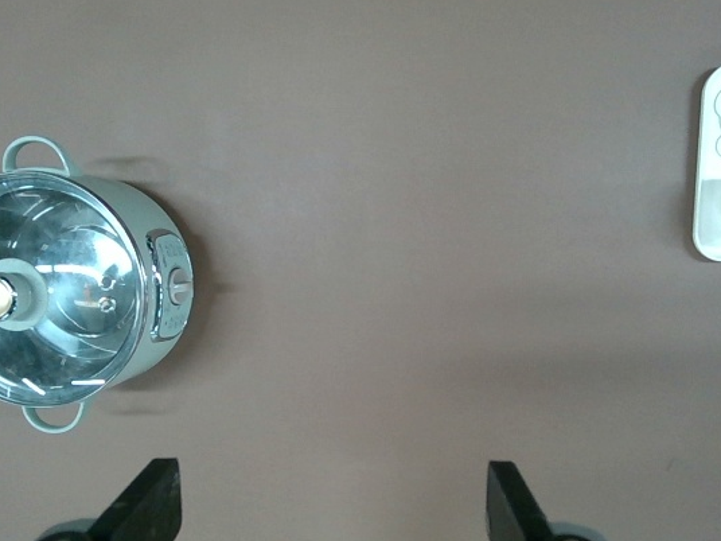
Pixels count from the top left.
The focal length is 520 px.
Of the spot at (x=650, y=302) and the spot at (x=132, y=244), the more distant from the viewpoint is the spot at (x=650, y=302).
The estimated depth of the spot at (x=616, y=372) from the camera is 62 cm.
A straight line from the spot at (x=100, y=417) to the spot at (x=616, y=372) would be 66 cm long.
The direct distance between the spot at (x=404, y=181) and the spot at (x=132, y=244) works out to 31 cm.
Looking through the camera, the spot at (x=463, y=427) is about 64 cm away.
